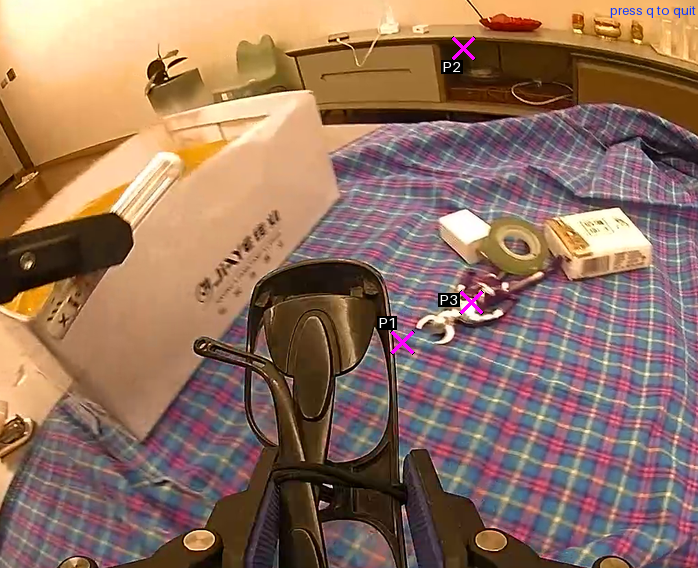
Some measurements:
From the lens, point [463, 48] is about 59 inches away.
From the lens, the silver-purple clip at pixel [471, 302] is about 10 inches away.
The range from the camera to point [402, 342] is 11 inches.
